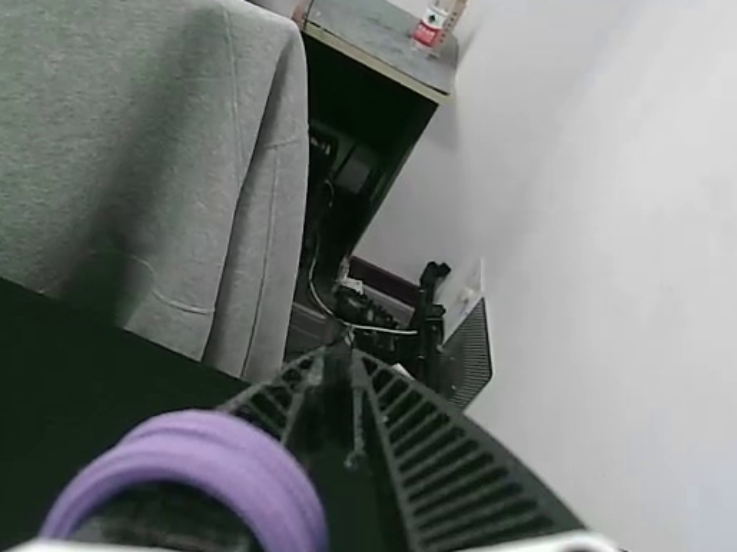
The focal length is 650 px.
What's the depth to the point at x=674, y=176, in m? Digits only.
0.981
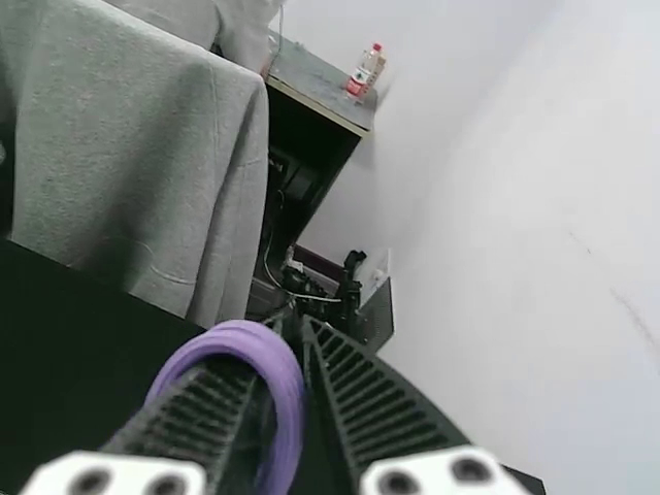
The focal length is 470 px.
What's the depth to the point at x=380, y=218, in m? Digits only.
1.818
